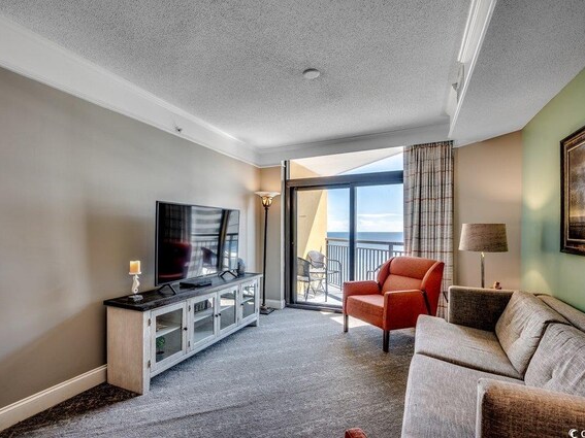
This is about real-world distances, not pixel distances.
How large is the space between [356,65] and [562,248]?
2052 mm

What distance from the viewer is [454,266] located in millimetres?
3670

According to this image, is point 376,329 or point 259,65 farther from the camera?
point 376,329

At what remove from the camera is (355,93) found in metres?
2.82

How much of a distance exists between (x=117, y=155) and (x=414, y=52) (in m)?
2.53

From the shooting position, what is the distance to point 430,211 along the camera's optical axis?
12.3 feet

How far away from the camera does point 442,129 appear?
3.70 metres

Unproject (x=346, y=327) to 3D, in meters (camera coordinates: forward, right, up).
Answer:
(3.56, 0.64, -1.31)

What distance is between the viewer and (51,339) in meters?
1.99

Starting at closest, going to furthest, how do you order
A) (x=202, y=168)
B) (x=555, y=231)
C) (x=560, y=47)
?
(x=560, y=47) → (x=555, y=231) → (x=202, y=168)

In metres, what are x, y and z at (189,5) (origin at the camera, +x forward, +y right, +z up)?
(1.68, -0.61, 1.26)

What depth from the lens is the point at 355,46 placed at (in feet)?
6.89

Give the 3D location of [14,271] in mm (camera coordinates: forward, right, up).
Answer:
(1799, -1805, -342)

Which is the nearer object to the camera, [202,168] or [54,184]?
[54,184]

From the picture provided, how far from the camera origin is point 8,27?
177 cm

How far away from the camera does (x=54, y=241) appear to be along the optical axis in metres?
2.01

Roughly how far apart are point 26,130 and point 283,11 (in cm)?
186

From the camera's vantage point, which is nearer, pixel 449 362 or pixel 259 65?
pixel 449 362

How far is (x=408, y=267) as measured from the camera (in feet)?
11.7

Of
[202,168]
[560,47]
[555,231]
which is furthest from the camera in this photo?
[202,168]

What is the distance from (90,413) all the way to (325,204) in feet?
12.3

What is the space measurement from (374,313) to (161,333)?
6.96 ft

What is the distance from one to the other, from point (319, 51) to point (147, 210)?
2073 millimetres
